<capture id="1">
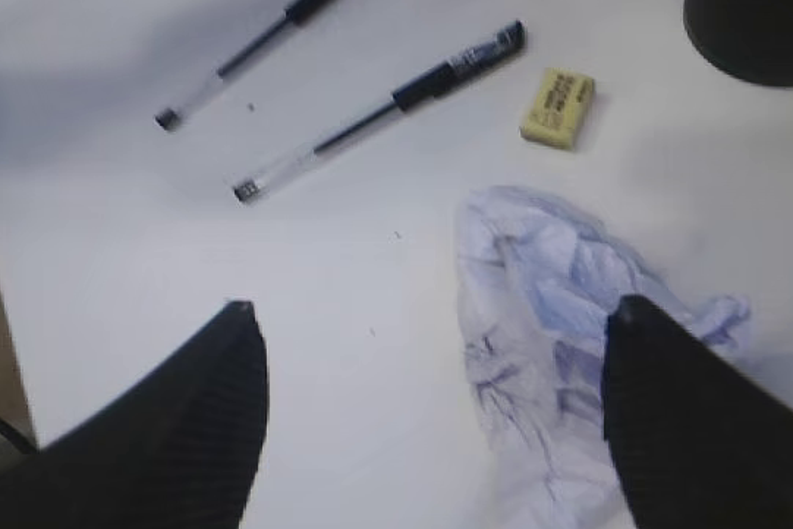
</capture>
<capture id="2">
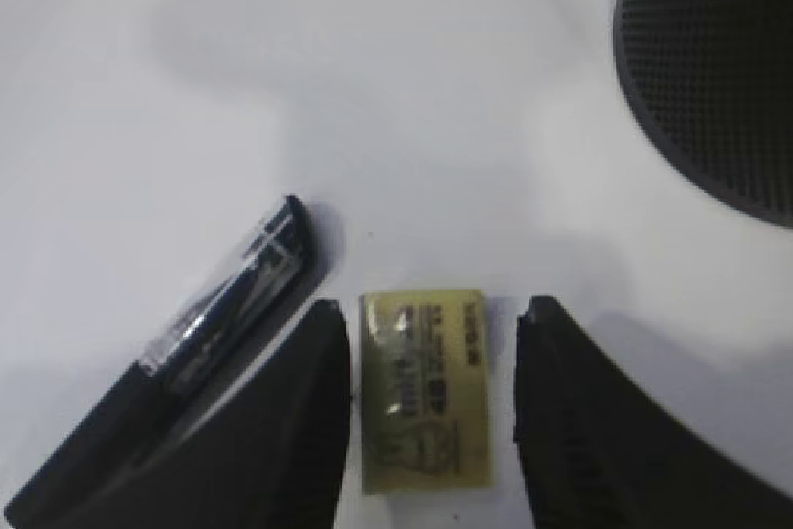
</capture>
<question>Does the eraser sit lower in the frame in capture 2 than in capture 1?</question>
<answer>yes</answer>
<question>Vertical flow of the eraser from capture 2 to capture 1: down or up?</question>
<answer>up</answer>
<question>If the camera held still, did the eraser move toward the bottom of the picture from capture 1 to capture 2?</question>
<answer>yes</answer>
